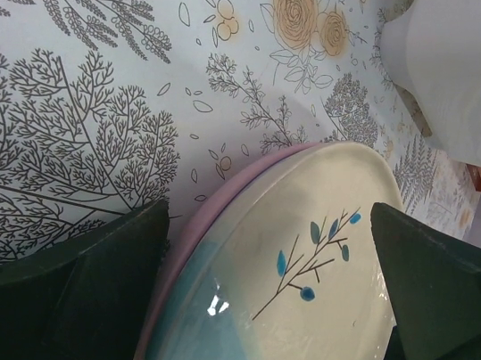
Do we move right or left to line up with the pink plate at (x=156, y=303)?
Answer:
left
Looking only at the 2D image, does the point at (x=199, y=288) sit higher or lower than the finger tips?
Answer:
lower
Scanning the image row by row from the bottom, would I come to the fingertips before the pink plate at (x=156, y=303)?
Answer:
no
